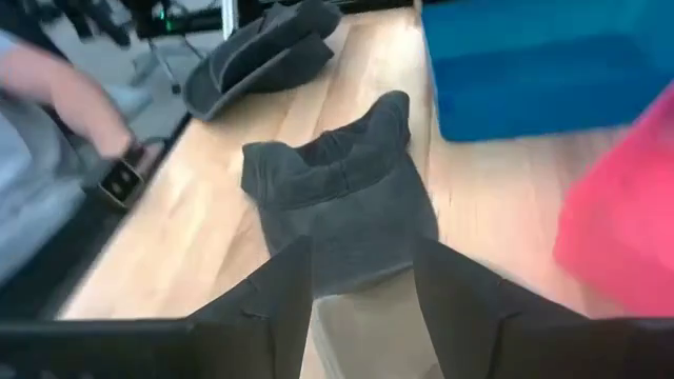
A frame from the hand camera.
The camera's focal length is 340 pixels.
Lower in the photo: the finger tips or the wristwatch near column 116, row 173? the finger tips
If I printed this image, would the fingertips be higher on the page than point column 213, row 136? no
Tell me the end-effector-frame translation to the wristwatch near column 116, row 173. left: 253 mm, down: 59 mm and forward: 265 mm
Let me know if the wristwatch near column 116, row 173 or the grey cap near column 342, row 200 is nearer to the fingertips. the grey cap
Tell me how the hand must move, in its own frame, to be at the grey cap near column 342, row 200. left: 3 mm, down: 54 mm and forward: 172 mm
